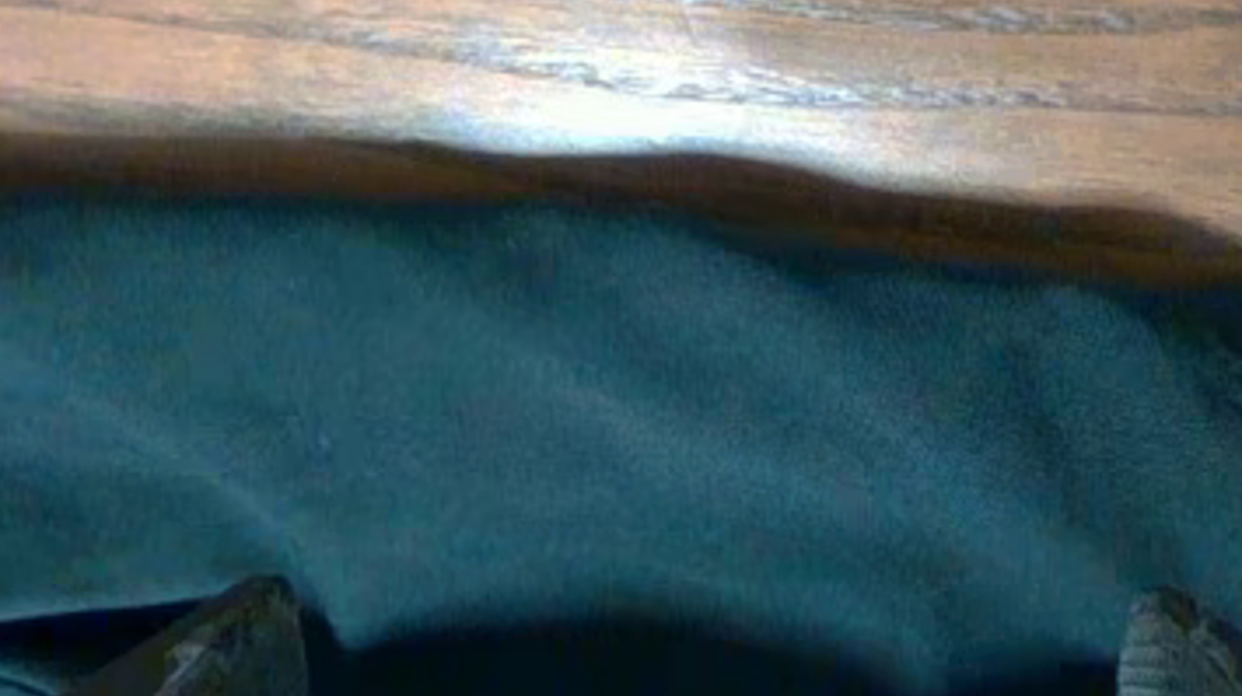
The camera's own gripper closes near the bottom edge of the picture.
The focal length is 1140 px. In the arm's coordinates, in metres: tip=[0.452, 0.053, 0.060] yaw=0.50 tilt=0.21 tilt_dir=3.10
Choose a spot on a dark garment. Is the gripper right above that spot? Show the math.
Dark garment: pixel (718, 512)
Spot straight below the gripper: (797, 380)
Gap right in the picture ~ -0.010 m
Gap up in the picture ~ -0.023 m
Picture right, in the arm's axes = (cos(yaw), sin(yaw)) = (cos(0.50), sin(0.50)) = (0.878, 0.479)
Picture up, in the arm's axes = (-sin(yaw), cos(yaw)) = (-0.479, 0.878)
Move = gap right * picture right + gap up * picture up = -0.010 * (0.878, 0.479) + (-0.023) * (-0.479, 0.878) = (0.002, -0.025) m
New position = tip + move = (0.452, 0.053) + (0.002, -0.025) = (0.454, 0.028) m
Length of the move = sqrt(0.002**2 + (-0.025)**2) = 0.025 m
Lined up (within 0.02 m)? 0.025 >= 0.02, so no
